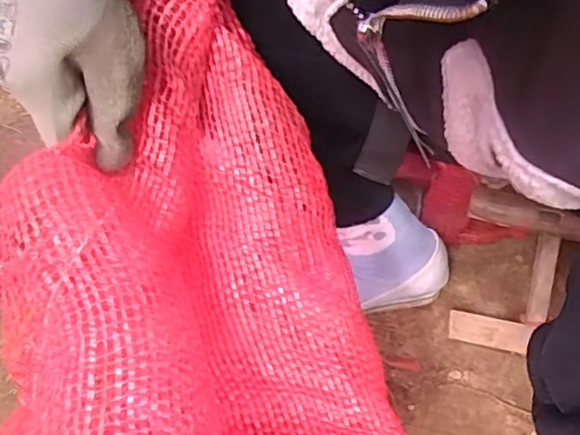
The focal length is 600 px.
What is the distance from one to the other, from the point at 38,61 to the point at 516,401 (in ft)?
1.645

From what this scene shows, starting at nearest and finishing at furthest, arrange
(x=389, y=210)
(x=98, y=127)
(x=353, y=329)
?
(x=98, y=127)
(x=353, y=329)
(x=389, y=210)

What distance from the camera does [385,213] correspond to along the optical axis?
1.877ft

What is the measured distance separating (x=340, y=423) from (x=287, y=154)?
168mm

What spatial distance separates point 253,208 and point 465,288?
0.403 m

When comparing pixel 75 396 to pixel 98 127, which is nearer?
pixel 75 396

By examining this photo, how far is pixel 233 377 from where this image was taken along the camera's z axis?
1.215ft

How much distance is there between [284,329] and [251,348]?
2.3cm

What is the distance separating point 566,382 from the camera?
0.594 feet

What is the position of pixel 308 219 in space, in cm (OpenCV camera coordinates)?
(1.2, 0.3, 37.4)

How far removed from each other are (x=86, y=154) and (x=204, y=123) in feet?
0.251

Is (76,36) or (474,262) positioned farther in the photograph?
(474,262)

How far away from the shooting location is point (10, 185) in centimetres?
30.8

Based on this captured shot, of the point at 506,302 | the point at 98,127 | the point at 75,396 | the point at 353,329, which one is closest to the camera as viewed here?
the point at 75,396

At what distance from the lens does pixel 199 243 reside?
0.382 m

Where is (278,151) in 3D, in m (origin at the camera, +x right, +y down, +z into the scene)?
(-0.006, -0.039, 0.371)

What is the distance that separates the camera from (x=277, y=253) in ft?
1.212

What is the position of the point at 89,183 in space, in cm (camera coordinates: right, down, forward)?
(-10.1, -1.6, 31.0)

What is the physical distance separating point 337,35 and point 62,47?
134 mm

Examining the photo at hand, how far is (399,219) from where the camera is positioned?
58.4cm

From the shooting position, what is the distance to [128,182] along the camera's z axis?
1.180ft

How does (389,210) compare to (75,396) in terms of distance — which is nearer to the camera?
(75,396)

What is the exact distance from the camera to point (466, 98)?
23.2 centimetres
